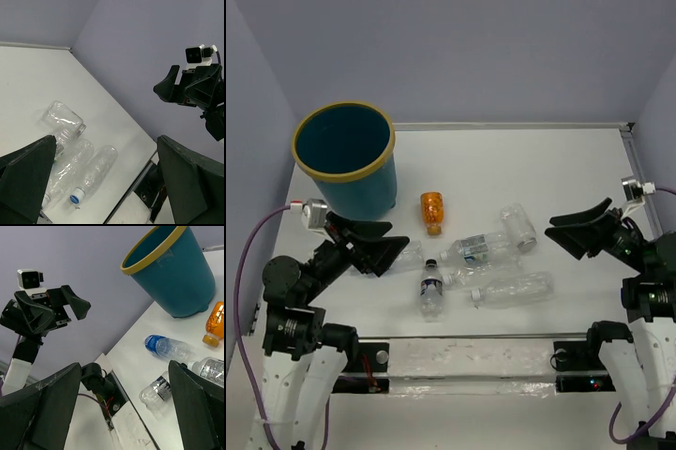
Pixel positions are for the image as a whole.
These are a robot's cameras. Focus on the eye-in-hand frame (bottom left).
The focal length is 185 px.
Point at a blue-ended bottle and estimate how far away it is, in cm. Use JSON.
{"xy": [167, 345], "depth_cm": 58.5}
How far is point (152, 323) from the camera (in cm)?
80.0
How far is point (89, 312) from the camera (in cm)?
85.2
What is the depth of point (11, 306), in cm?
45.7
